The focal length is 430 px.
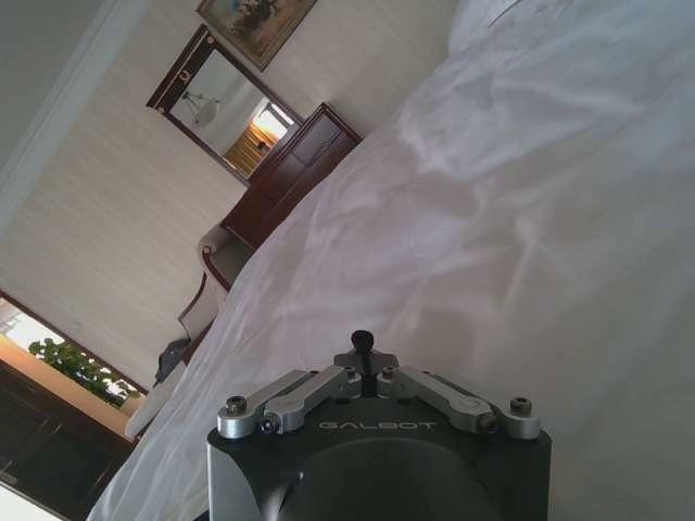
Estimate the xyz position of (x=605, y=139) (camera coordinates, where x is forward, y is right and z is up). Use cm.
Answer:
(25.0, 15.6, 7.4)

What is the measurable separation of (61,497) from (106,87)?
11.921 feet

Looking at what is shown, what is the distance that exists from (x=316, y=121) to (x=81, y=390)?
406.7 centimetres

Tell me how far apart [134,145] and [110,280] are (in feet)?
4.12

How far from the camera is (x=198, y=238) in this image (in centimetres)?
367.0

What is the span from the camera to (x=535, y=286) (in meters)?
0.21

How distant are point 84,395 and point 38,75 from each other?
336.8 centimetres

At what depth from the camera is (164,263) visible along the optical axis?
12.341ft

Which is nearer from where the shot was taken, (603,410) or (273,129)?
(603,410)

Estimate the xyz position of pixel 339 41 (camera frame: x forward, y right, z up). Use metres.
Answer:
(3.103, -0.024, 1.631)

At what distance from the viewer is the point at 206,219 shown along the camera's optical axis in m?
3.61

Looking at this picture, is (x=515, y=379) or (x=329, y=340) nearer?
(x=515, y=379)

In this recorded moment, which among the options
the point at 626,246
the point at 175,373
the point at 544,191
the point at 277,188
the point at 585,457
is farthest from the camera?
the point at 175,373

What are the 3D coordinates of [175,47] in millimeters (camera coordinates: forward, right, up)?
(3152, -1249, 1620)

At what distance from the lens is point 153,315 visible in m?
3.94

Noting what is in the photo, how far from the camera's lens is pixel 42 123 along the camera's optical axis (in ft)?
10.80

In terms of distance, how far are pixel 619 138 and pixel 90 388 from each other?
5.89 meters

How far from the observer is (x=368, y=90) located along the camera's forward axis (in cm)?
321.4

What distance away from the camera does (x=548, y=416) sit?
156 mm

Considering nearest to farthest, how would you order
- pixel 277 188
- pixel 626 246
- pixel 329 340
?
1. pixel 626 246
2. pixel 329 340
3. pixel 277 188

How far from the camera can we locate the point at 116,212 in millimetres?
3614

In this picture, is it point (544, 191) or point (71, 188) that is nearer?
point (544, 191)

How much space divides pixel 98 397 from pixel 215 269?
9.934 ft
